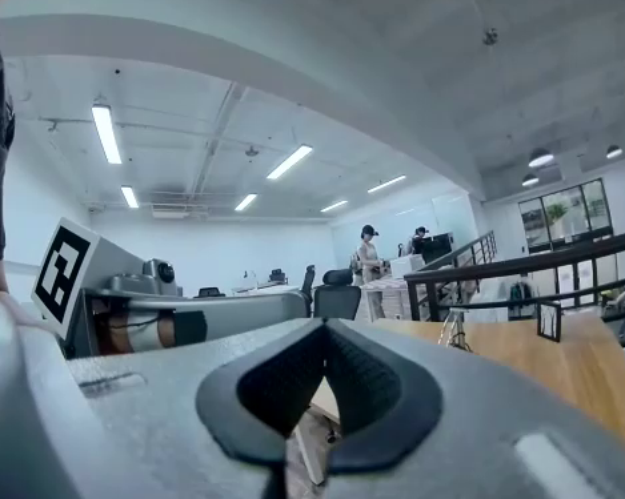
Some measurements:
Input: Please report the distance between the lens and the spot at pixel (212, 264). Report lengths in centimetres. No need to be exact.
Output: Around 544 cm.
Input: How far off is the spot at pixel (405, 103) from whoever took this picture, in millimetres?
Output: That's 1562 mm.
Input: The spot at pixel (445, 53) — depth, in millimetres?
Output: Its depth is about 1602 mm.
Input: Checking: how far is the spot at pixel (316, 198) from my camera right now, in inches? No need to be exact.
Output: It's roughly 265 in from the lens.
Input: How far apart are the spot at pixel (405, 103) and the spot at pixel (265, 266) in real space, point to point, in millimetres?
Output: Somewhere around 5699 mm.
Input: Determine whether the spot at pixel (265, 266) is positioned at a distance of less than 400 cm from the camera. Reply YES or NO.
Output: NO.
